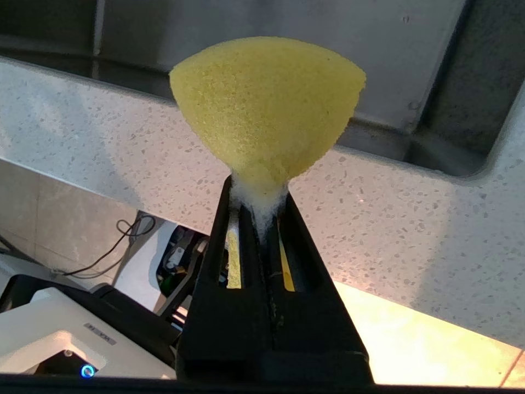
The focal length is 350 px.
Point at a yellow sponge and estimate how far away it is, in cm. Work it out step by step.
Position in the image: (266, 89)
Opposite edges: (208, 147), (320, 47)
Size in the image = √((320 − 208)² + (147 − 47)²) = 150 px
Real size ≈ 4.2 cm
Depth = focal length × real size ÷ size in the image = 350 × 4.2 ÷ 150 = 9.8 cm
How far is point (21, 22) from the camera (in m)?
0.43
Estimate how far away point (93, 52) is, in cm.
55.1
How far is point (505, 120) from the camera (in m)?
0.23
